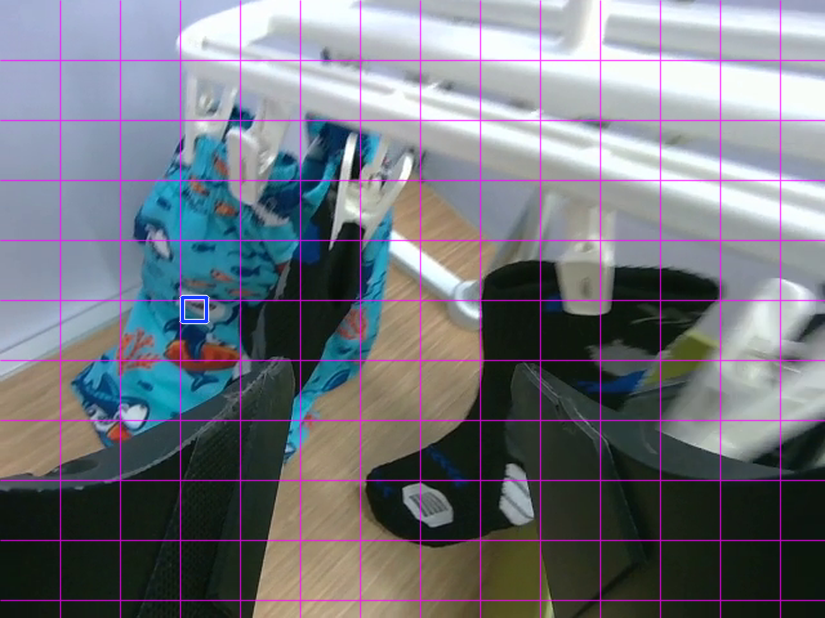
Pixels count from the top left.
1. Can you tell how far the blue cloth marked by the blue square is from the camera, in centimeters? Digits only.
41.4
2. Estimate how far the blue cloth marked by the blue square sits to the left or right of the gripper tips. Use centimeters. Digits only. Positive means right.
-17.6
